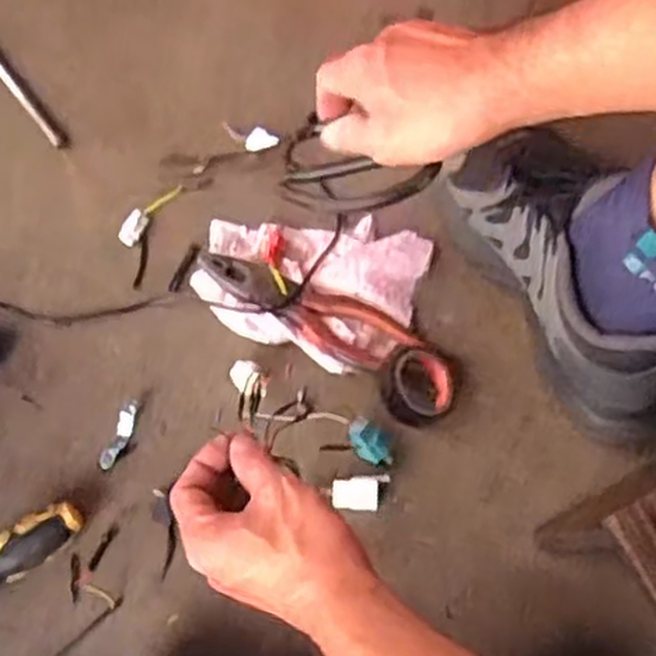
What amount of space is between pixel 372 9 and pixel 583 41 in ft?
1.278

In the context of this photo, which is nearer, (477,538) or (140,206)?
(477,538)

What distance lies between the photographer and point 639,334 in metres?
0.559

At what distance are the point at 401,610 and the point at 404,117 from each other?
262mm

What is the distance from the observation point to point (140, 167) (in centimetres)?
69.7

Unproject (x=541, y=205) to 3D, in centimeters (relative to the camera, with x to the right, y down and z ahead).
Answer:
(14.3, -7.9, 58.9)

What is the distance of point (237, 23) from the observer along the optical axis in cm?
73.6

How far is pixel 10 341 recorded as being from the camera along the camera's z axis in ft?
2.075

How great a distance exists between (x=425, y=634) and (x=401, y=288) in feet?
1.124

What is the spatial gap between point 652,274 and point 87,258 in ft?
1.333

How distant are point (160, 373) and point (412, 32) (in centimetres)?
28.9

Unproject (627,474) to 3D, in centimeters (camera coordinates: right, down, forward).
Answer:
(22.1, 10.9, 62.6)

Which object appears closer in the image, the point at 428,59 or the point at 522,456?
the point at 428,59

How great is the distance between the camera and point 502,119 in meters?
0.451

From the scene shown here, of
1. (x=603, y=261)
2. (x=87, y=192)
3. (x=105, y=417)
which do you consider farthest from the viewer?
(x=87, y=192)

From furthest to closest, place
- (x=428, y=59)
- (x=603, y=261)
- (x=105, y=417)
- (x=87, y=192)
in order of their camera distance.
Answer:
(x=87, y=192)
(x=105, y=417)
(x=603, y=261)
(x=428, y=59)

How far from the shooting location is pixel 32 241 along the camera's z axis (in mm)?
673

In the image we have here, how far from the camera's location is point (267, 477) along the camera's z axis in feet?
1.453

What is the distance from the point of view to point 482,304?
2.221 feet

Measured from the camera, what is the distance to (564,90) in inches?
16.40

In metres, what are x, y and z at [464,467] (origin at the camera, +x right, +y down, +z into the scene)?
(0.100, 0.103, 0.620)

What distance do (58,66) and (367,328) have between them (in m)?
0.334

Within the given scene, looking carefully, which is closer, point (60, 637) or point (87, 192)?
point (60, 637)
